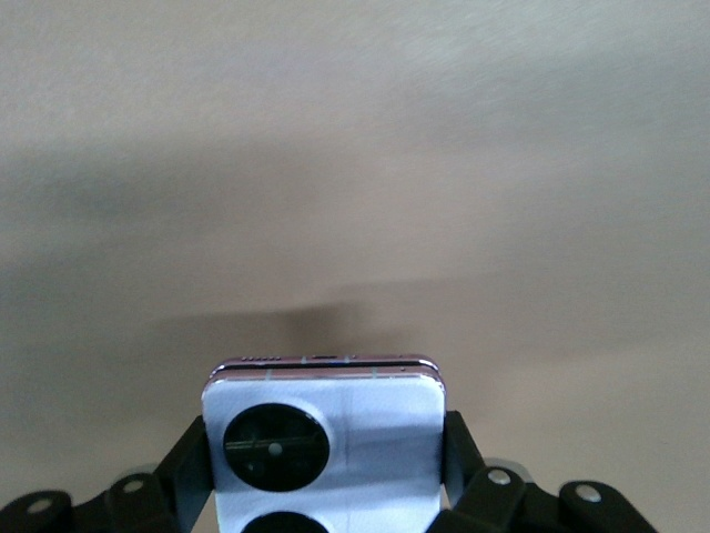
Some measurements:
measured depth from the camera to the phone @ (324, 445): 125 millimetres
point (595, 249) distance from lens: 207 millimetres
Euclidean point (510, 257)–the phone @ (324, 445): 128 millimetres
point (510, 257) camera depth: 204 millimetres
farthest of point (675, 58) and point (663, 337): point (663, 337)
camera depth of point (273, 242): 190 millimetres
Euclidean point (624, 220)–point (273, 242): 165 millimetres
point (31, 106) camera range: 163 millimetres
